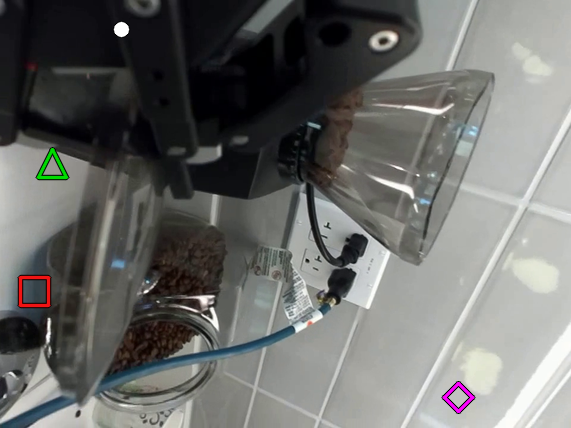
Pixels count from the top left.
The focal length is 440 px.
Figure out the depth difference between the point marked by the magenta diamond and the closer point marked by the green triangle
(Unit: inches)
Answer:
5.3 inches.
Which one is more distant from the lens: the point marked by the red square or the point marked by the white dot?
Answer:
The point marked by the red square.
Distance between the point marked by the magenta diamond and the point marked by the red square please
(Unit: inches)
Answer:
19.5 inches.
